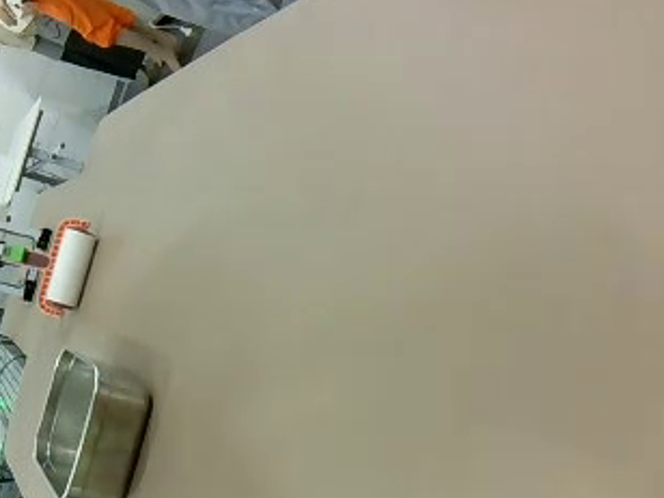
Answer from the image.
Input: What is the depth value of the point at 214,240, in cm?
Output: Close to 65.6 centimetres.
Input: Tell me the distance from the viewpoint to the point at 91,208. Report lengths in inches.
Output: Roughly 44.3 inches.
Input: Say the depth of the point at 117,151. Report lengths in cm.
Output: About 108.1 centimetres.
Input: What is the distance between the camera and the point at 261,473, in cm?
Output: Around 46.8 centimetres.
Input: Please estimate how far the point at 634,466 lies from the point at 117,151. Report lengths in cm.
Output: I'd say 94.7 centimetres.
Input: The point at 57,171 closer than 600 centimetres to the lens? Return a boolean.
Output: True
